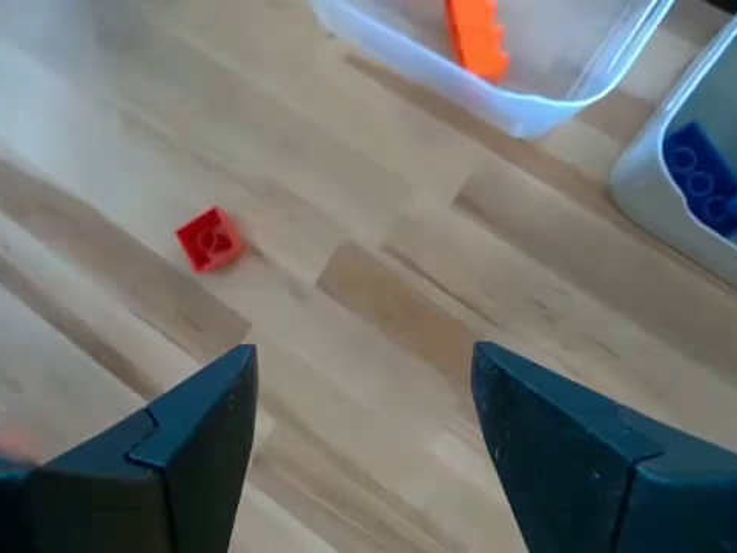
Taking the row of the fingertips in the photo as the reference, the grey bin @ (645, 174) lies above it.
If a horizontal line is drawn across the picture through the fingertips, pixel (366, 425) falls below it.
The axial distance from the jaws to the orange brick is 219 mm.
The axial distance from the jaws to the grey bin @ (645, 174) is 150 mm.
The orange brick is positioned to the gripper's right.
